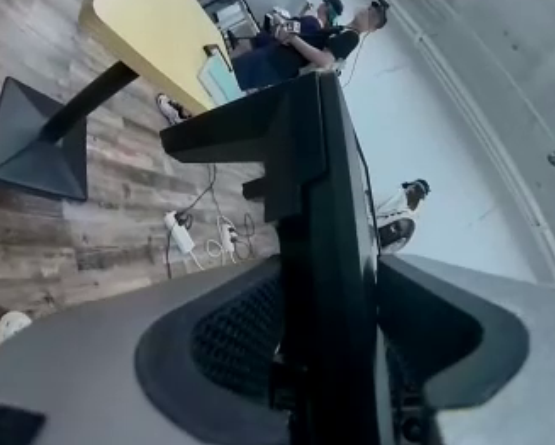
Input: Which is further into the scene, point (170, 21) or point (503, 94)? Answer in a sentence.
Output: Ranking point (170, 21) and point (503, 94) by depth, the farther comes out as point (503, 94).
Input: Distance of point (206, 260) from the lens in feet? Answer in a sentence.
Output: The distance between the lens and point (206, 260) is 5.3 ft.
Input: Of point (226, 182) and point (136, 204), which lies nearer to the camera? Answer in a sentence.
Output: Weighing point (226, 182) against point (136, 204) for camera distance, the nearer is point (136, 204).
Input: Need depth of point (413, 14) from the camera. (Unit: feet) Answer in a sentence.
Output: Point (413, 14) is at a depth of 8.4 ft.
